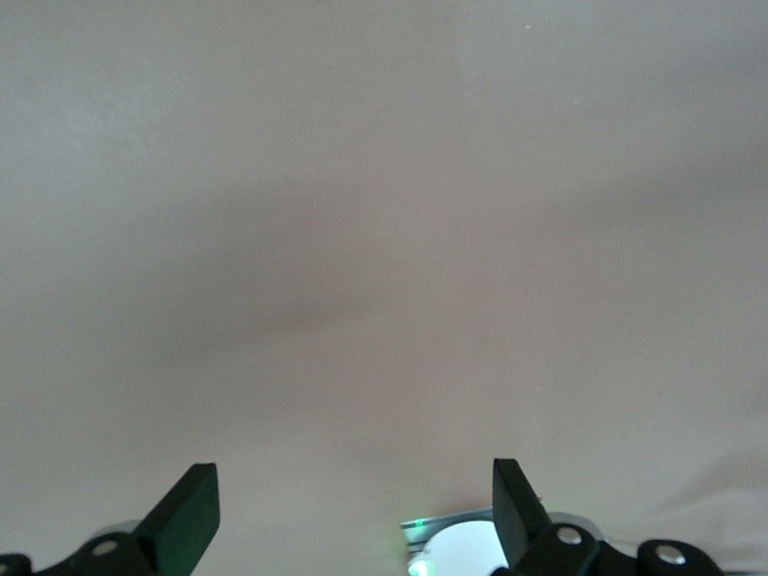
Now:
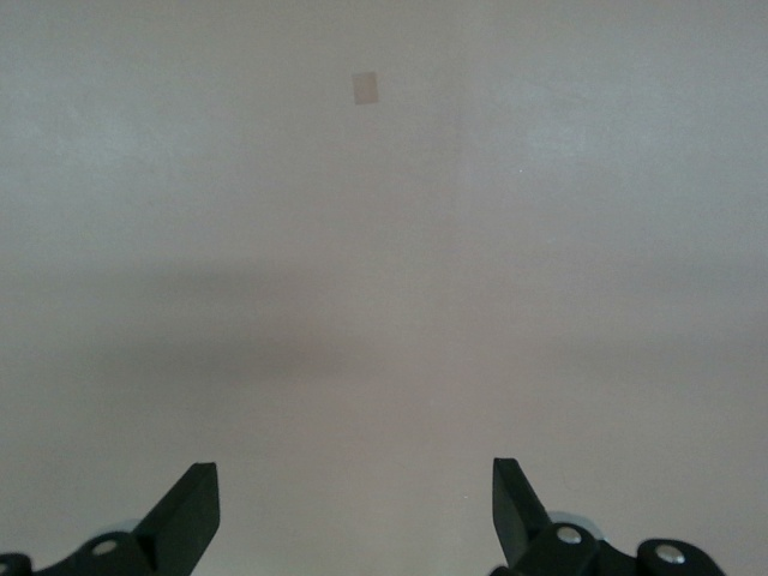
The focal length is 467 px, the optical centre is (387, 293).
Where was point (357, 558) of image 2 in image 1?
[444, 464]
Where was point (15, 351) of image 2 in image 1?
[72, 357]
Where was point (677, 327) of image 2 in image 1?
[742, 161]
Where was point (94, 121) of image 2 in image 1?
[48, 108]
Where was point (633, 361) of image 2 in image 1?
[694, 213]
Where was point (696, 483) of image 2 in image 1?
out of view
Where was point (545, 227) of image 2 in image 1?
[569, 87]
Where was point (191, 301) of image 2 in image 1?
[215, 269]
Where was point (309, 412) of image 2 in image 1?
[362, 346]
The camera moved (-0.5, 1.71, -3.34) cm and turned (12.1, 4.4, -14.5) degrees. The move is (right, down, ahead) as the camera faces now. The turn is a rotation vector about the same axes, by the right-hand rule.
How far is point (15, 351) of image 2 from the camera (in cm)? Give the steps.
Same point in image 1: (72, 357)
Lens distortion: small
With the camera's turn undone = (72, 357) rotated by (-12.1, -4.4, 14.5) degrees = (-15, 372)
Disparity in x = -15 - 15 = -30 px
Pixels from centre = -15 - 387 = -402 px
Depth = (focal length * move right - pixels from centre * move ahead) / disparity = (467 * (-0.5) - (-402) * (-3.34)) / (-30) = (-233.5 - 1342.68) / (-30) = -1576.18 / (-30) = 52.5 cm
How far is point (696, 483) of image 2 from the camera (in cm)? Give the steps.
Same point in image 1: out of view, so can't triangulate
Depth ~ 55.3 cm
